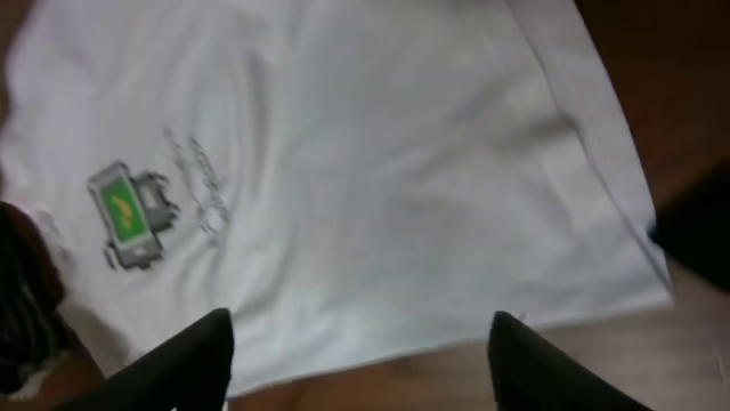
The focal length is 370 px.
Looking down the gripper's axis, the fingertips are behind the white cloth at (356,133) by 17 cm.
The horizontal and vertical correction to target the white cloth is 0 cm to the left and 1 cm up.
